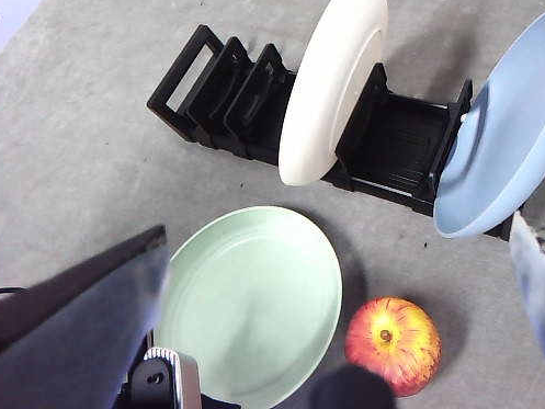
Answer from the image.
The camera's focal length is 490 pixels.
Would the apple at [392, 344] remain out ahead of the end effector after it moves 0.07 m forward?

Yes.

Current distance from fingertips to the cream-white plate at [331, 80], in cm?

I estimate 22.6 cm.

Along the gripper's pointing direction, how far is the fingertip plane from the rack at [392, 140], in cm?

About 36.5 cm along the axis.

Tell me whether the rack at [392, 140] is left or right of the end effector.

Right, I think.

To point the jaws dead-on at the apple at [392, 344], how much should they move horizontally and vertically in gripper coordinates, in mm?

The gripper should go 35 mm right and 198 mm down.

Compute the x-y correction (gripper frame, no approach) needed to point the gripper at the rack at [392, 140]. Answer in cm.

The sideways and vertical offset from the gripper's axis to the rack at [392, 140] is 5.0 cm right and 11.0 cm down.

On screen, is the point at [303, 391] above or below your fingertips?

The point at [303, 391] appears below the fingertips in the picture.

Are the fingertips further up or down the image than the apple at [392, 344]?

In the image, the fingertips appear further up.

